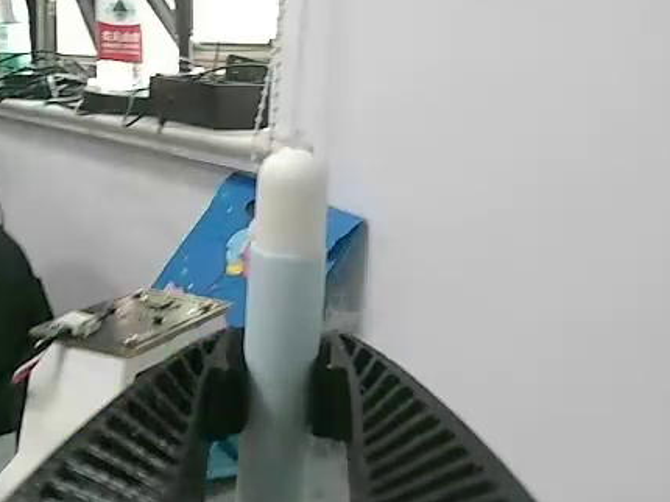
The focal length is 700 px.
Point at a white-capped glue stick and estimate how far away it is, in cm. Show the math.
Position in the image: (284, 326)
Edge pixels: (247, 364), (309, 369)
Size in the image = sqrt((309 - 247)**2 + (369 - 364)**2) = 62 px
Real size ~ 1.1 cm
Depth = focal length * real size / size in the image = 700 * 1.1 / 62 = 12.4 cm
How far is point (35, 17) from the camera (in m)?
1.504
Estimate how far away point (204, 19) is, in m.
1.172
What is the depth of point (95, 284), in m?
1.001
